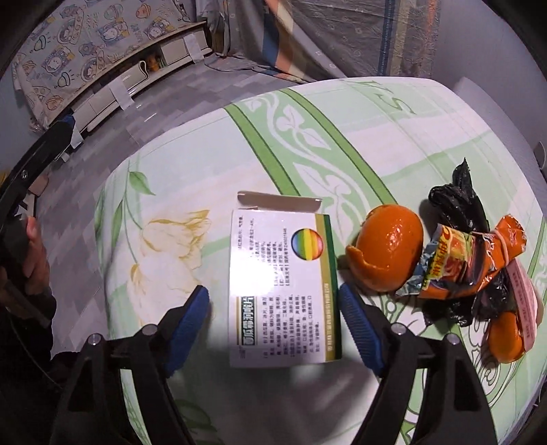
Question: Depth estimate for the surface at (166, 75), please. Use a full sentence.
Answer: The surface at (166, 75) appears at a camera distance of 1.497 m.

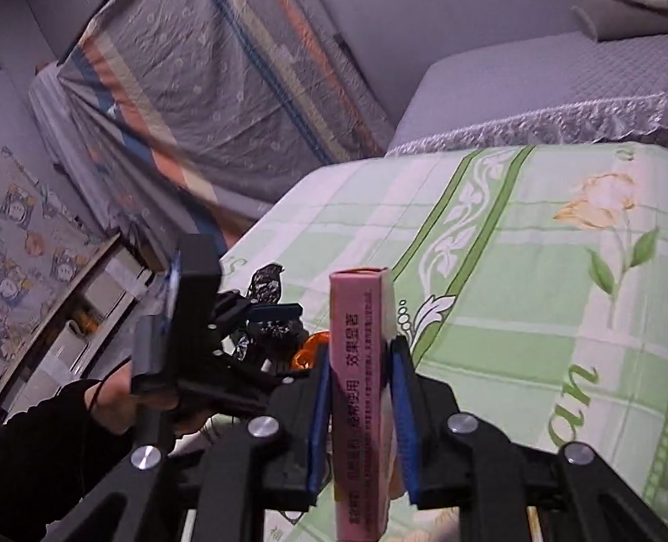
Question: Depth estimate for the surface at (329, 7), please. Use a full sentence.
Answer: The surface at (329, 7) appears at a camera distance of 1.593 m.

